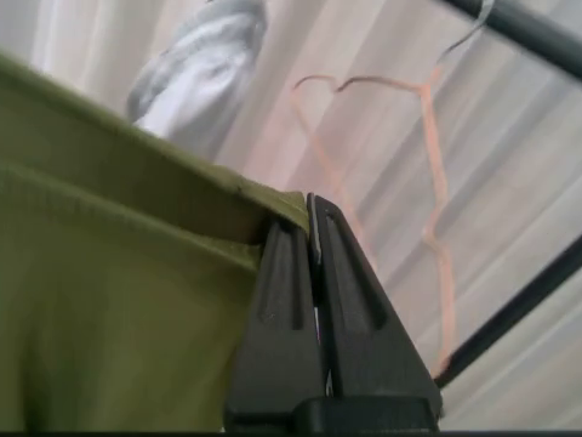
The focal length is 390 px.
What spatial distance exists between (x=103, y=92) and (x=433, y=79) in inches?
35.60

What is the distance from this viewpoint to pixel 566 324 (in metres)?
1.034

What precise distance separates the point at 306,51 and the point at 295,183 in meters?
0.333

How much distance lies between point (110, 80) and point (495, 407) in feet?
4.882

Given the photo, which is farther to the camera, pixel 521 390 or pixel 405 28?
pixel 521 390

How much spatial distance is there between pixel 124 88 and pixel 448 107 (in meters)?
0.879

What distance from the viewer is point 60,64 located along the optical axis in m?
1.157

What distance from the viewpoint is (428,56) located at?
0.888 metres

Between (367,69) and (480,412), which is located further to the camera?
(480,412)

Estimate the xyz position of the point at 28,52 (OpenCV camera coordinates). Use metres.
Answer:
(-0.819, -0.517, 1.180)

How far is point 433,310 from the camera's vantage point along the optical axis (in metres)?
1.124

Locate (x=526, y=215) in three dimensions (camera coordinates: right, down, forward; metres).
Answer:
(0.562, -0.007, 0.963)

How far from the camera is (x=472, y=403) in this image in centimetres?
120.3

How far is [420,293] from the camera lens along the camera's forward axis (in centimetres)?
111.6

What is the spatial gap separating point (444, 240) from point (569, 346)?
43.4 centimetres

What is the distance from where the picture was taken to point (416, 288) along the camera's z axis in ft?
3.652

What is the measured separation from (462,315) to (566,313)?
24.3 cm

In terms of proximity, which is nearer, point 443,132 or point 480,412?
point 443,132

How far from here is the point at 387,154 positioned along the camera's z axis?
1001 mm

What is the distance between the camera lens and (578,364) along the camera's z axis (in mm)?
1073

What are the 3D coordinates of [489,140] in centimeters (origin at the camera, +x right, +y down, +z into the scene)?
(45.4, -18.0, 92.3)
